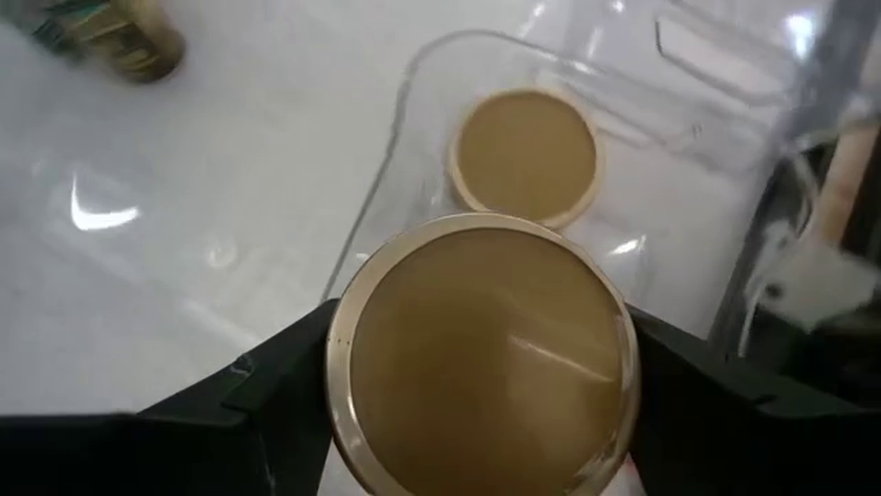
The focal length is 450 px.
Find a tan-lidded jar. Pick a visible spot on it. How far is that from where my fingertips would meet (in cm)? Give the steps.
Where the fingertips would meet: at (480, 324), depth ≈ 10.9 cm
Tan-lidded jar: at (485, 363), depth ≈ 8.2 cm
Ahead = object depth − fingertip depth = 8.2 − 10.9 = -2.7 cm
Right of the fingertips ≈ -0.2 cm
Down from the fingertips ≈ 0.3 cm
Straight-line distance = √(ahead² + right² + down²) = √((-2.7)² + (-0.2)² + 0.3²) = 2.7 cm
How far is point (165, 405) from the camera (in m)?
0.061
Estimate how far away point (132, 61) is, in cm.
26.9
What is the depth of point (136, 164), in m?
0.288
